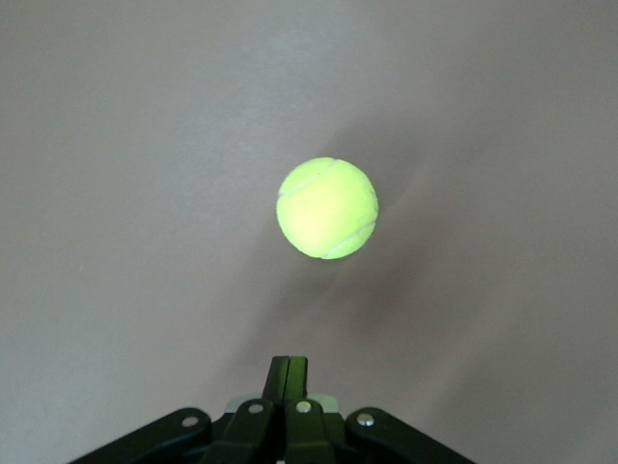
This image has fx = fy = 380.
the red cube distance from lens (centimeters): no red cube in this image
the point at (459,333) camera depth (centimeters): 28.7
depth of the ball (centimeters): 22.5
